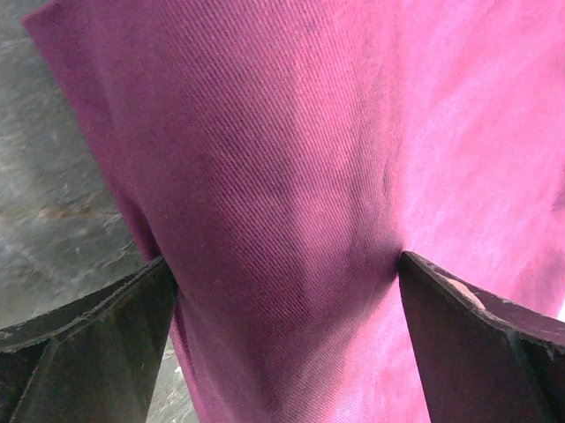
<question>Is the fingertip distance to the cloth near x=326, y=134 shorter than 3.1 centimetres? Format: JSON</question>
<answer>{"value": false}</answer>
